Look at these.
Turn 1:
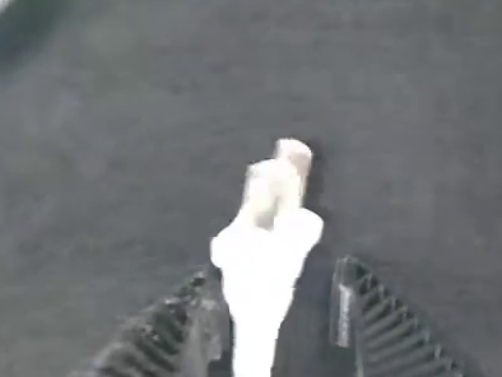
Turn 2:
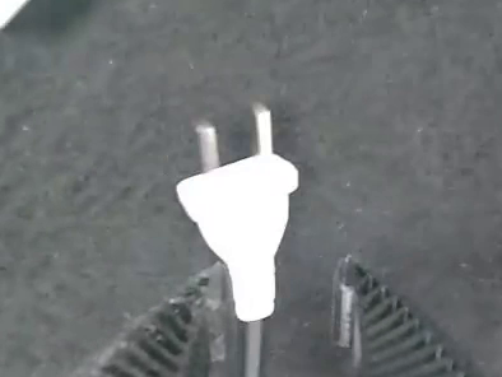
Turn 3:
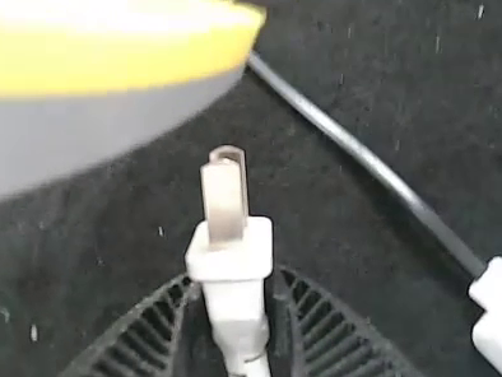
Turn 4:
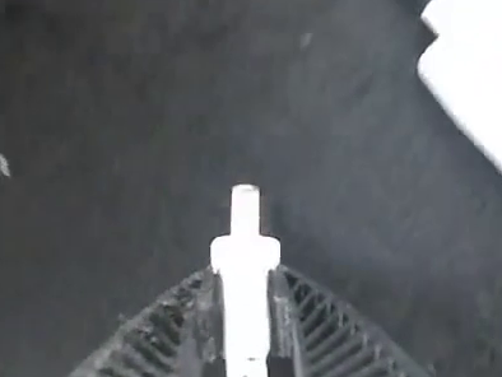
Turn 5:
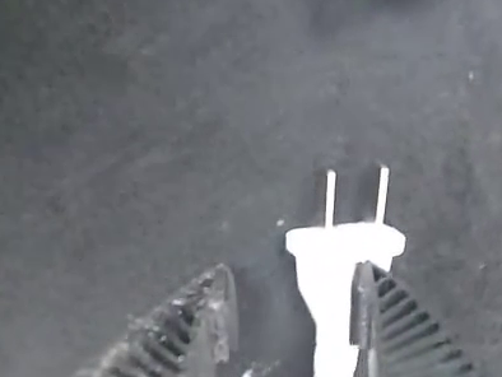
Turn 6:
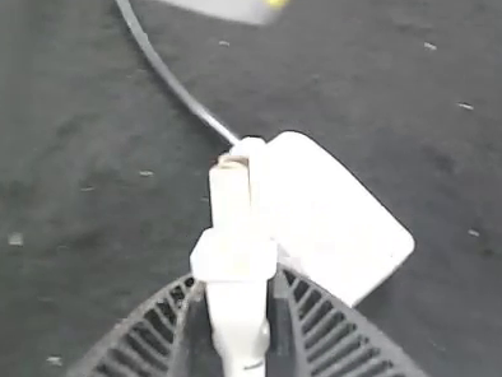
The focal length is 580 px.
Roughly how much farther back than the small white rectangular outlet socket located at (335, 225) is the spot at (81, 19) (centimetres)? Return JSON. {"value_cm": 3.9}
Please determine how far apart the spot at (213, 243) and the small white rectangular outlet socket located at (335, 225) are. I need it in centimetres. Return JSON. {"value_cm": 5.4}
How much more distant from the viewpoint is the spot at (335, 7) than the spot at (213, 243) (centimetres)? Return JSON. {"value_cm": 10.0}
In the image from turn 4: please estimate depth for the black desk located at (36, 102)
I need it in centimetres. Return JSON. {"value_cm": 13.7}
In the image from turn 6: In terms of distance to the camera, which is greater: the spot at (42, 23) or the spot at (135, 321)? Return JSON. {"value": "spot at (42, 23)"}
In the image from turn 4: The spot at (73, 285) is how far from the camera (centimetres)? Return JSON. {"value_cm": 14.0}
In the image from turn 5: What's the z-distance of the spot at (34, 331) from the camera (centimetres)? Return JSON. {"value_cm": 11.8}
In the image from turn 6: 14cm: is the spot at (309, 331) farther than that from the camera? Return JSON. {"value": false}
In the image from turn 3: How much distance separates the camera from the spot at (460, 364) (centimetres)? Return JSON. {"value_cm": 14.4}
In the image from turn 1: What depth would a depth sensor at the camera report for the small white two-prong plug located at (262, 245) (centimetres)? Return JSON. {"value_cm": 10.8}
